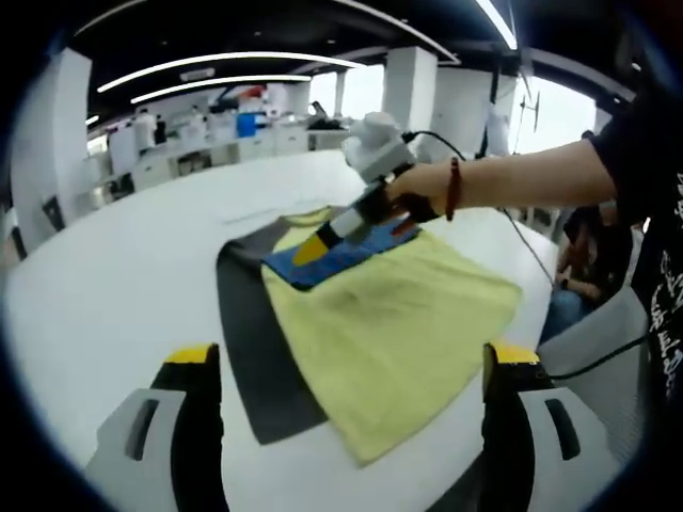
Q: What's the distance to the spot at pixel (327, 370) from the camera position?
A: 21.0 cm
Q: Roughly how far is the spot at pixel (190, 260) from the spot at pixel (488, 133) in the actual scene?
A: 97.0 cm
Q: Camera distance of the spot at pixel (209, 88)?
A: 385.3 cm
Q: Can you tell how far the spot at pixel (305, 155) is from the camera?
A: 110.5 cm
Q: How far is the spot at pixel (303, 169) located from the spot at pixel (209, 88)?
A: 605.3 cm
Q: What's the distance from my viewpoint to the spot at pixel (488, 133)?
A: 64.3 cm
